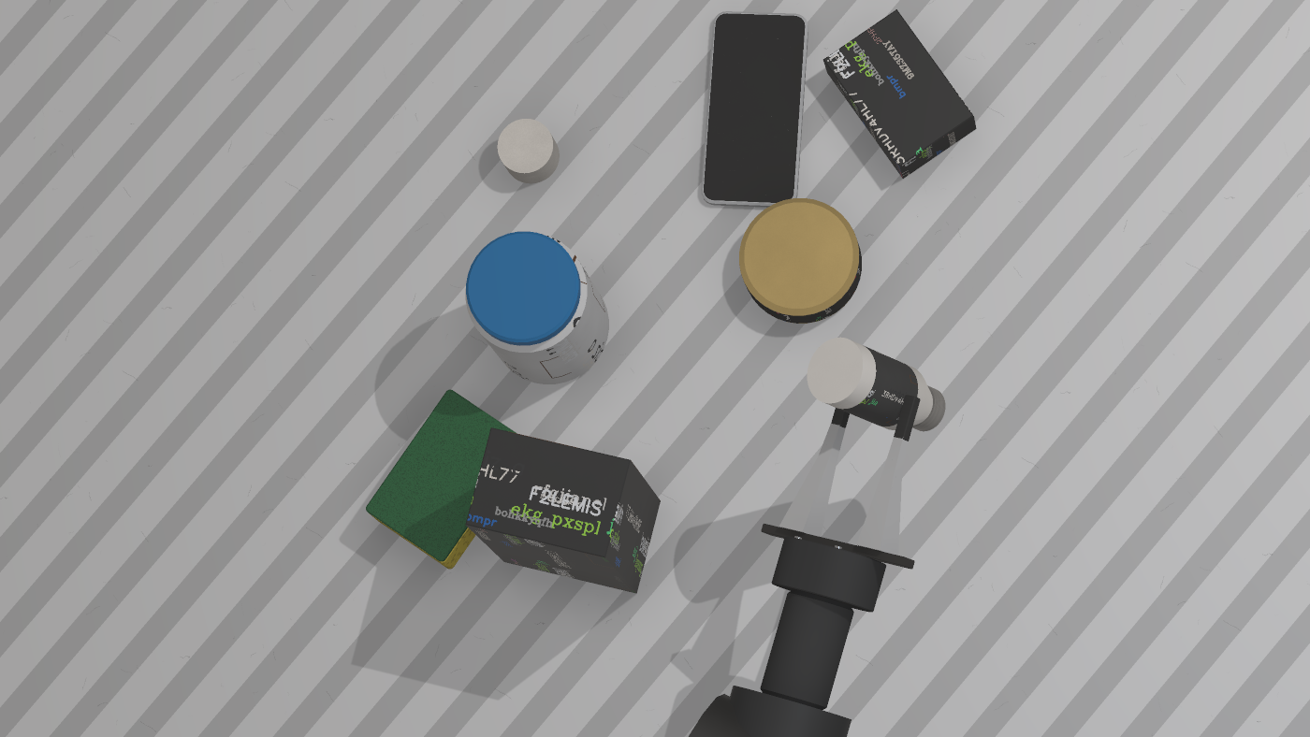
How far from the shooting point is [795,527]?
274.7 cm

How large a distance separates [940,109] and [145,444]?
61.8cm

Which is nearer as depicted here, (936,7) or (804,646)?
(804,646)

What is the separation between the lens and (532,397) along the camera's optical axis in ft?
9.729

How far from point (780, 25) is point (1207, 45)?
0.304 meters

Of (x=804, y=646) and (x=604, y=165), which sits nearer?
(x=804, y=646)

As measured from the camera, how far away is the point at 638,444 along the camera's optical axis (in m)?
2.949

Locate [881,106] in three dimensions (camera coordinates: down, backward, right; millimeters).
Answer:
(-185, -2937, 160)

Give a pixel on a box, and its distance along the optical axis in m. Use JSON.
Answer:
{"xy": [563, 510], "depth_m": 2.776}

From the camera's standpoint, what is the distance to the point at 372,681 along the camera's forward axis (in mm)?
2939

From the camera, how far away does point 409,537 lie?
2.914 meters

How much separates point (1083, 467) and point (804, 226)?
0.258 meters

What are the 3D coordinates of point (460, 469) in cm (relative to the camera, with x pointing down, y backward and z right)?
(7.1, -291.9, -13.6)

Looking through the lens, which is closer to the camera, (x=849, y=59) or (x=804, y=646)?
(x=804, y=646)

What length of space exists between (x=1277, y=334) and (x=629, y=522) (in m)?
0.477

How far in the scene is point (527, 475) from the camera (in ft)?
9.134

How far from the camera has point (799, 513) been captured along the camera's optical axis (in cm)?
274.9

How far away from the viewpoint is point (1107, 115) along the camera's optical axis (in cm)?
295.4

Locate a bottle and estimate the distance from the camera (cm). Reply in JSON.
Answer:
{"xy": [871, 384], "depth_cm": 270.0}
